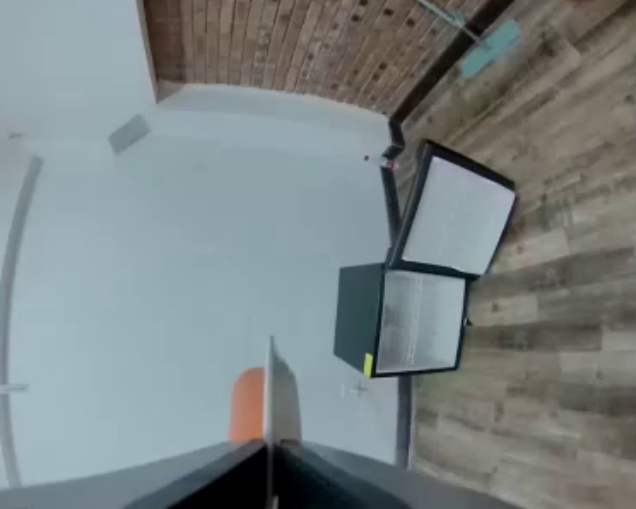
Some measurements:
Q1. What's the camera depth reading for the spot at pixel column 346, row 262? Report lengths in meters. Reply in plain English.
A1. Roughly 1.36 m.

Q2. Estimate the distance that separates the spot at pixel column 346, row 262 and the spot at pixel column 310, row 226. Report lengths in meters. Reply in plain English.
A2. Estimated: 0.26 m.

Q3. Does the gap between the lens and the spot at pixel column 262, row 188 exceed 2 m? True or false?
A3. false

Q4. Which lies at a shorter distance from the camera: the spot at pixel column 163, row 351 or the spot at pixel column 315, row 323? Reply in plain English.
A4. I'd say the spot at pixel column 163, row 351.

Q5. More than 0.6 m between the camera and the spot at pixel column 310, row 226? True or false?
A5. true

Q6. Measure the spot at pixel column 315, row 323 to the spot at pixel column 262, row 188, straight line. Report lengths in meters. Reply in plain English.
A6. About 0.73 m.

